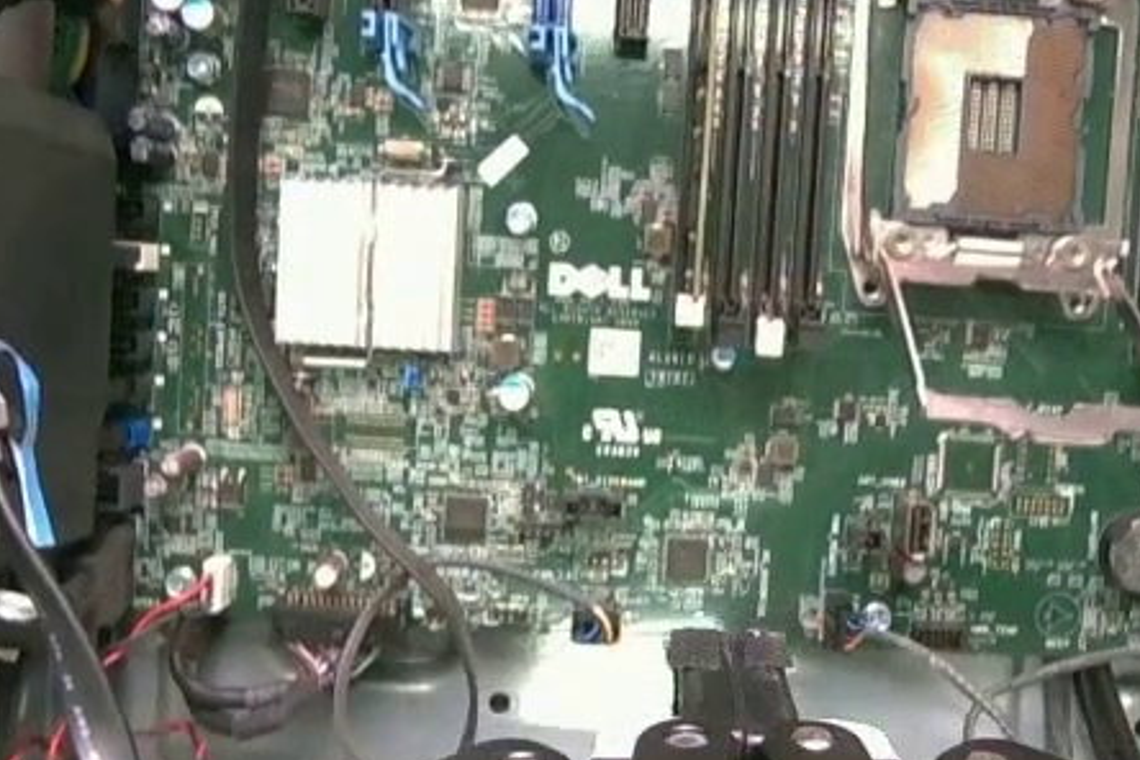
Moving the motherboard at pixel (761, 201) horizontally to reach the heatsink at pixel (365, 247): right or left? Answer in JSON.
=> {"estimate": "left"}
Work out the camera-relative left/right, up/down and forward/back move that takes the motherboard at pixel (761, 201) to the spot where the processor socket at pixel (994, 75) is. Answer in centimeters. Use signs: + is right and down and forward. Answer in JSON.
=> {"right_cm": 6.2, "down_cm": -3.4, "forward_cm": 0.5}
Is the width of the processor socket shorter than 6.9cm? Answer in JSON.
=> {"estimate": true}
Is the heatsink broader than 8cm? Answer in JSON.
=> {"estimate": false}
In the image, should the heatsink move up or down to reach the processor socket? Answer in JSON.
=> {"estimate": "up"}
